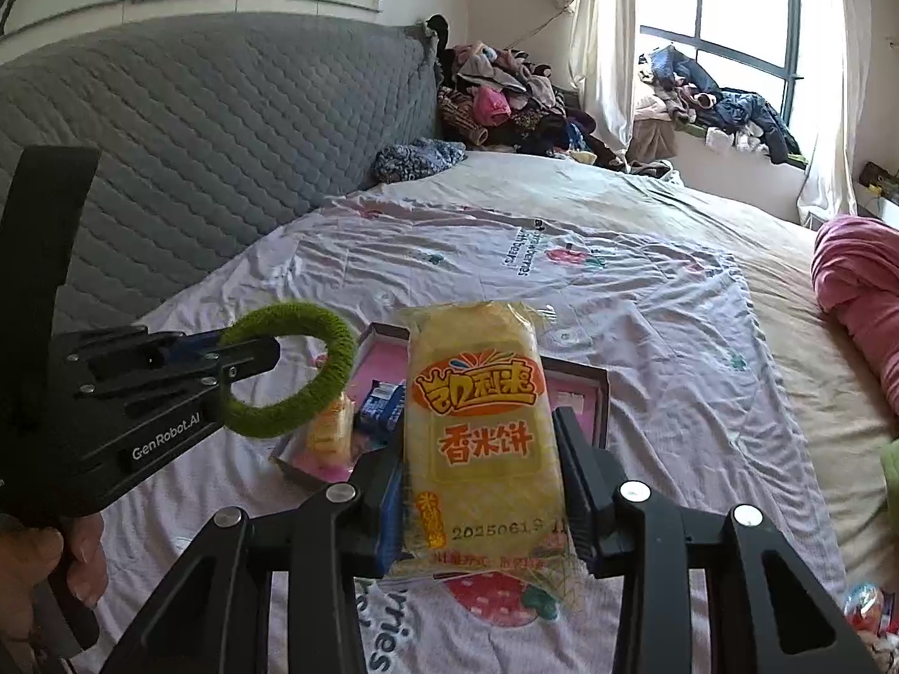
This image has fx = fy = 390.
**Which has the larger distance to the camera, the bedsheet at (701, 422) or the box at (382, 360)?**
the box

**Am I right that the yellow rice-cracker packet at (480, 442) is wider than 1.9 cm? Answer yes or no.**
yes

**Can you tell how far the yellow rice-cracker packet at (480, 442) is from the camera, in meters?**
0.092 m

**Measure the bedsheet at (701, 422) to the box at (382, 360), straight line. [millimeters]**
402 mm

